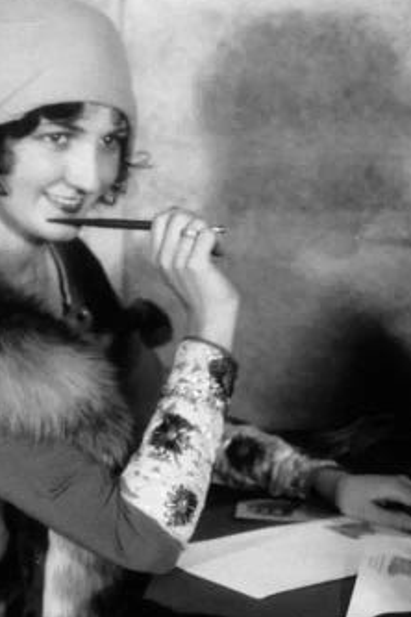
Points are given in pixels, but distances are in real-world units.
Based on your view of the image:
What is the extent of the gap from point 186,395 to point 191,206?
1.36 m

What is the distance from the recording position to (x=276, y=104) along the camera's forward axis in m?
2.92

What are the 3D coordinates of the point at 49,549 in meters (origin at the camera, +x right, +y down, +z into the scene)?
(-0.21, 0.32, 1.69)

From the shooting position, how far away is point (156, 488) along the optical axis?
5.10ft

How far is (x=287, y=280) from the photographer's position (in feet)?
9.72

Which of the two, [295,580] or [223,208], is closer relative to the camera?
[295,580]

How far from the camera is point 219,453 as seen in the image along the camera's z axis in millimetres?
2143

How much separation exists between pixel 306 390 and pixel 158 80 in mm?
781

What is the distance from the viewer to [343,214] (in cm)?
294

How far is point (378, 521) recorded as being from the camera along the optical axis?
190cm

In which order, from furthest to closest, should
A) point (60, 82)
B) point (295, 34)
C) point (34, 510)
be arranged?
point (295, 34), point (60, 82), point (34, 510)

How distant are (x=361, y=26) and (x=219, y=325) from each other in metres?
1.38

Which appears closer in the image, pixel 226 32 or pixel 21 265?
pixel 21 265

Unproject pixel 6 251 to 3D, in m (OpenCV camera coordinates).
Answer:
(-0.29, -0.08, 1.90)

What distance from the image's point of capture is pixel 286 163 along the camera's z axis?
9.62 ft

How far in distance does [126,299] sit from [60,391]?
4.67 ft

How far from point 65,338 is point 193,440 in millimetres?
207

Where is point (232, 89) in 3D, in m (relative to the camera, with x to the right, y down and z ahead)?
(0.06, -0.49, 2.91)

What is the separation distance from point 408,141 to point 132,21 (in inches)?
26.3

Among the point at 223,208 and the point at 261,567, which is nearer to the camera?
the point at 261,567

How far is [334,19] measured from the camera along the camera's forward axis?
2888 mm

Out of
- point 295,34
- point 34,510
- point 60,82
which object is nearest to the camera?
point 34,510

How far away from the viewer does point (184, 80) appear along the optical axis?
290 cm
